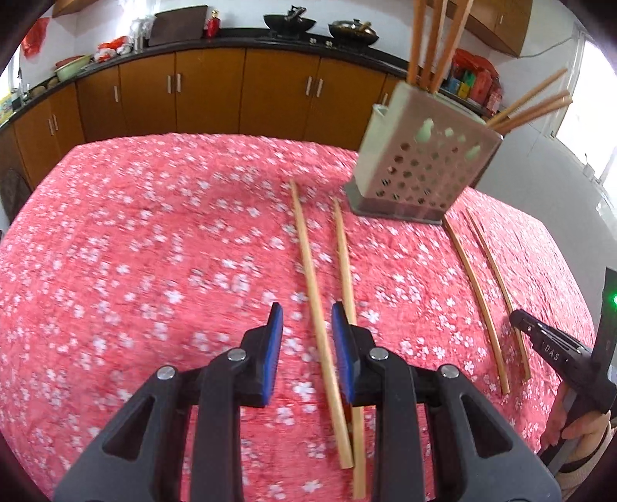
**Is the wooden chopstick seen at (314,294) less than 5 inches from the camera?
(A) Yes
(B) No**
(B)

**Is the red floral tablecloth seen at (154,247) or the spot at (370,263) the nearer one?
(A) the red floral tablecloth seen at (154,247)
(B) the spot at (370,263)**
(A)

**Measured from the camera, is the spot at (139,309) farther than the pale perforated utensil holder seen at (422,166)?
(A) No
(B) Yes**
(A)

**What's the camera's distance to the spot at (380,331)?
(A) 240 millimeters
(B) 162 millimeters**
(B)

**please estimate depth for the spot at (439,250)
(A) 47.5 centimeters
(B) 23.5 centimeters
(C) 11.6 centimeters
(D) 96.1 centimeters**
(B)

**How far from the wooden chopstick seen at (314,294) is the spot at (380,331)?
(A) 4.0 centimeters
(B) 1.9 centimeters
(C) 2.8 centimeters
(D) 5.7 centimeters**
(D)

